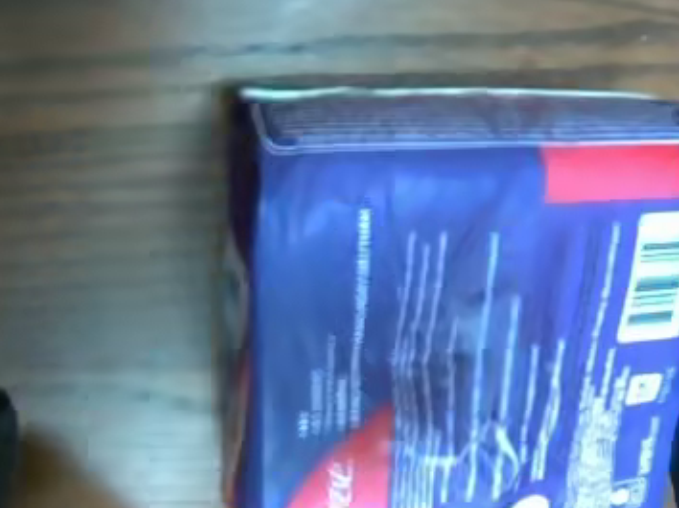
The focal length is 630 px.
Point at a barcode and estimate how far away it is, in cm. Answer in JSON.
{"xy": [664, 259], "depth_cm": 14.9}
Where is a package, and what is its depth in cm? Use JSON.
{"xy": [476, 234], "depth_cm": 13.6}
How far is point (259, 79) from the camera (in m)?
0.168
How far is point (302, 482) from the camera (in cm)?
14.2
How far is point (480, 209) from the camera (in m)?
0.135
